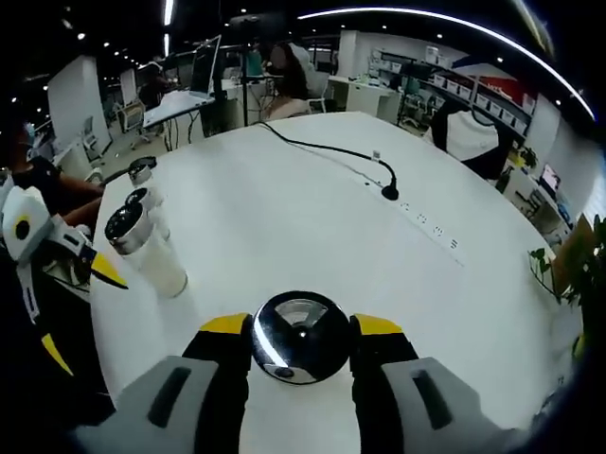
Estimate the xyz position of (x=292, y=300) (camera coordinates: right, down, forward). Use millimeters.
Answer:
(-4, 40, 104)

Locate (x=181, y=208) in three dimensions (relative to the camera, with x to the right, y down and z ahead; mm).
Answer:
(-223, -34, 326)

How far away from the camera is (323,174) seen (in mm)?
421

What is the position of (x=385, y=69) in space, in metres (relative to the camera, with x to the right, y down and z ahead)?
(2.178, -4.009, 3.547)

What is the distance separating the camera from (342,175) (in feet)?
1.386

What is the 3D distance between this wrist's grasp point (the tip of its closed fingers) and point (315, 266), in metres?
0.134

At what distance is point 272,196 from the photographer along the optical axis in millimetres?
359

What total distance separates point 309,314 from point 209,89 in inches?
27.95

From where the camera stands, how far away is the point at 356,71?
4123mm

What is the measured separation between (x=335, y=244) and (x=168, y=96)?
3.137 meters

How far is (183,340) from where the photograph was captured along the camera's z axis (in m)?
0.175

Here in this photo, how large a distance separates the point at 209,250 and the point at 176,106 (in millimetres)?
642

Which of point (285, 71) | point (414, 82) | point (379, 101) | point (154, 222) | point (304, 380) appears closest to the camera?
point (304, 380)

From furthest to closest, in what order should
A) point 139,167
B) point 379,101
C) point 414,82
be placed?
point 379,101 → point 414,82 → point 139,167

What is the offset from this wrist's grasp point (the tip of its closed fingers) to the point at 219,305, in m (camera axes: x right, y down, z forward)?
(-0.109, 0.039, 0.085)

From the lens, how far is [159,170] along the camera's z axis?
42.6cm

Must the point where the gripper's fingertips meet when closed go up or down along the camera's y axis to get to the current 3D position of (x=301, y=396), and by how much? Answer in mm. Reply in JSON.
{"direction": "down", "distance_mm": 116}

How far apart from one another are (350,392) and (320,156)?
1.579 feet

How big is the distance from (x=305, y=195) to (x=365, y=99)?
3.283 metres

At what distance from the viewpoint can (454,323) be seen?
0.640 ft

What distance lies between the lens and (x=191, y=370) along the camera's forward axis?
47 mm

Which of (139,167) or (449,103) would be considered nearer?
(139,167)

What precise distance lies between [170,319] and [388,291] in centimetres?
28.2

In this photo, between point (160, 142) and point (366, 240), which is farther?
point (160, 142)

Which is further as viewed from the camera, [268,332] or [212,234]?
[212,234]

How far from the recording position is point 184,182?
0.387m

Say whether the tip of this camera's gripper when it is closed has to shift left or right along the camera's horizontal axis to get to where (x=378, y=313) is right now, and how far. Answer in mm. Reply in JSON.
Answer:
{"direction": "right", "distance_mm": 84}
